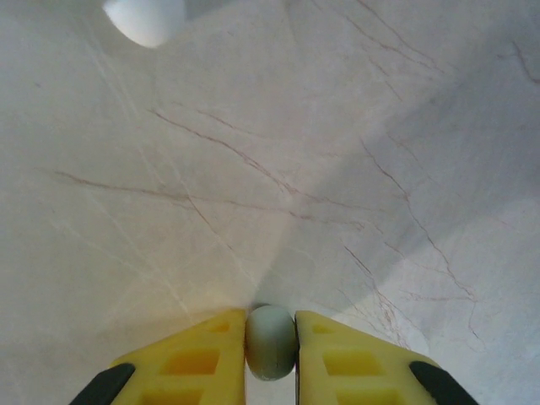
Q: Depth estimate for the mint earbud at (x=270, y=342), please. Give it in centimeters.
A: 8.3 cm
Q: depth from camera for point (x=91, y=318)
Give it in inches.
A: 3.1 in
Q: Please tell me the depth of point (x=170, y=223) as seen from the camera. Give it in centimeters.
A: 7.6 cm
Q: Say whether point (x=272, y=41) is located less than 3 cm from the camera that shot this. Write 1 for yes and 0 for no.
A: 0
